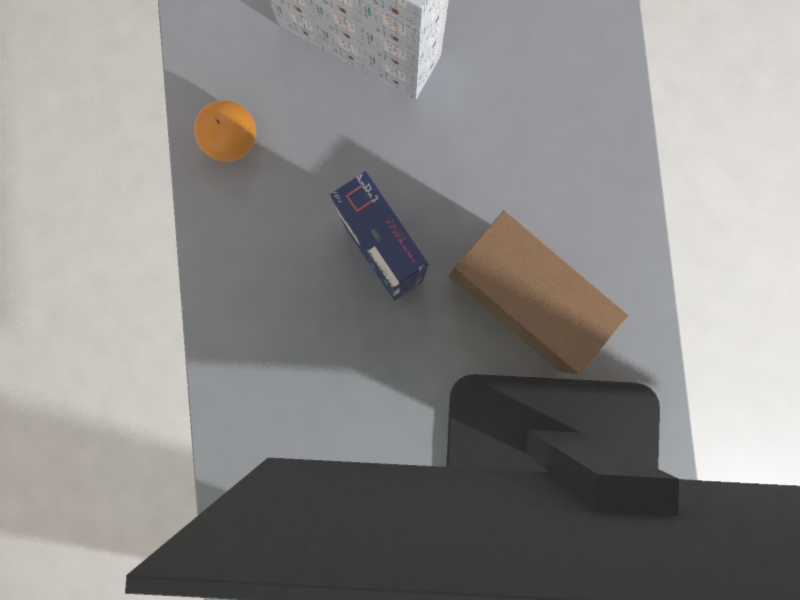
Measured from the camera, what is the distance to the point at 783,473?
168.5 centimetres

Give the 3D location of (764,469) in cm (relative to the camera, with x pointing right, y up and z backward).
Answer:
(83.6, -38.9, -168.6)

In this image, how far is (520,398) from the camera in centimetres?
76.7

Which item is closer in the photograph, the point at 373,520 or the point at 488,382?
the point at 373,520

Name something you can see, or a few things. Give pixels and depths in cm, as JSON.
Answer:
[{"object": "monitor", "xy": [494, 516], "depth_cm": 47.1}]

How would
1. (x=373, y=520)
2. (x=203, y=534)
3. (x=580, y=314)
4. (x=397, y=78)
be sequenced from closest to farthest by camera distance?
(x=203, y=534), (x=373, y=520), (x=580, y=314), (x=397, y=78)

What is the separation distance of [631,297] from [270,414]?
403 mm

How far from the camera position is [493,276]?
27.42 inches

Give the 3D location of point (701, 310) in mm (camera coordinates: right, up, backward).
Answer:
(701, -24, -1710)

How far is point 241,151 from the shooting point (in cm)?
75.6

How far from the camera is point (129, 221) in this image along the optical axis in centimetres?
172.3

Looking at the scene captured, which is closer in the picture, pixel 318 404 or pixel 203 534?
pixel 203 534

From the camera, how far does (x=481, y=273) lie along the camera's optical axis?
2.286ft

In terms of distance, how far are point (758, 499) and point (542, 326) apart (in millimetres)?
229

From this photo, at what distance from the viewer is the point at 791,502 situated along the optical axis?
574mm

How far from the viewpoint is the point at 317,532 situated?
40.8 centimetres

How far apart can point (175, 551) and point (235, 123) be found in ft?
1.606

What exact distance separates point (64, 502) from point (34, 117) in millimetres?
902
